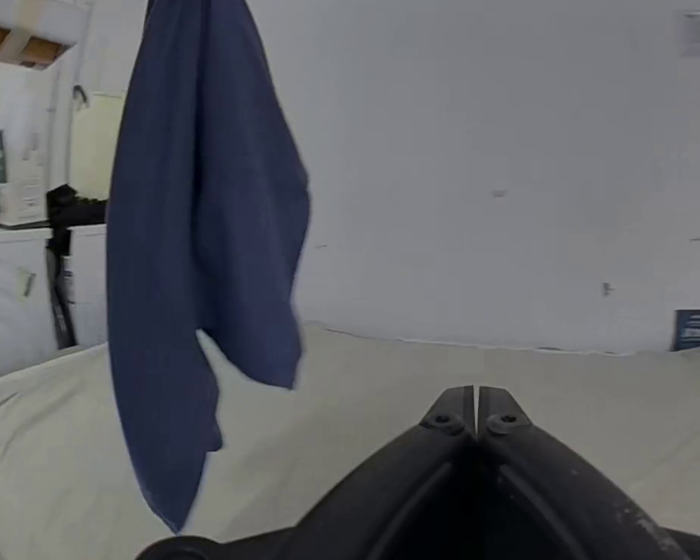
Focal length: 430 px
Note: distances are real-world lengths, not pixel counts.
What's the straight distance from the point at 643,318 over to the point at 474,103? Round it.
84 cm

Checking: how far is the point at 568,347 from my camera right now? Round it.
118 cm

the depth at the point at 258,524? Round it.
56 cm

